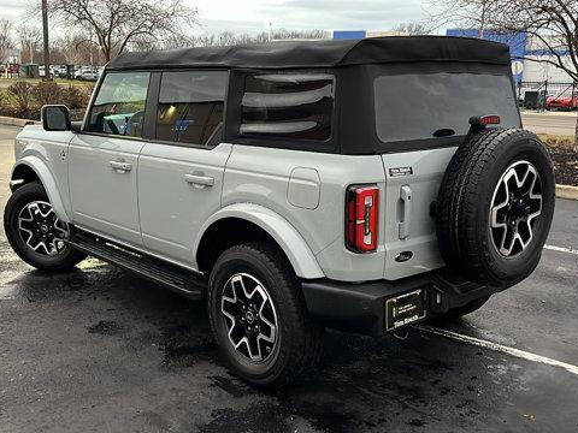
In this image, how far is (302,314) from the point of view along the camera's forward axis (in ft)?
10.1

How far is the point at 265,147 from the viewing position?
130 inches

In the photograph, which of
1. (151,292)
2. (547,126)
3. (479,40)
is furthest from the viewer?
(547,126)

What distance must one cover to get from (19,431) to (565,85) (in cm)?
4179

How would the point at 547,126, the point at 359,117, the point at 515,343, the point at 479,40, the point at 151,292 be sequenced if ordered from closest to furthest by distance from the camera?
the point at 359,117 → the point at 479,40 → the point at 515,343 → the point at 151,292 → the point at 547,126

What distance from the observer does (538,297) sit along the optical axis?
4884 millimetres

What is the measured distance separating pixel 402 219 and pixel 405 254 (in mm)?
190

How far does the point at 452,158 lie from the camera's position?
3099mm

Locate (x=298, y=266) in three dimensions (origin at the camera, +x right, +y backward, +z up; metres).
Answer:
(0.05, -3.01, -0.25)

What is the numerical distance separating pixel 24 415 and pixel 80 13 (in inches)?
847

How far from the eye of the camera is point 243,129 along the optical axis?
343cm

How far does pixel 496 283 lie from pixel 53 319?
10.2 ft

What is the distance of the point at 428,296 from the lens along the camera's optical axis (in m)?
3.13

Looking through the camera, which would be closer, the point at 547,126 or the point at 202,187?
the point at 202,187

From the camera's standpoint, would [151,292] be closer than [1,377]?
No

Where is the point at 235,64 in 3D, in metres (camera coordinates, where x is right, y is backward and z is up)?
(-0.31, -3.47, 0.89)

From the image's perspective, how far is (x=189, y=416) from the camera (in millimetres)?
3104

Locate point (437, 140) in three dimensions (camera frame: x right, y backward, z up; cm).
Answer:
(81, -323, 41)

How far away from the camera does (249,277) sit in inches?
129

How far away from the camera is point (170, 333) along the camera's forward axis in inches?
163

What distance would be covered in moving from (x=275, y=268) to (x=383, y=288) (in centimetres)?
57

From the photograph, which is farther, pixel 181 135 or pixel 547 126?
pixel 547 126

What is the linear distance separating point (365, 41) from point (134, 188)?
6.42 feet
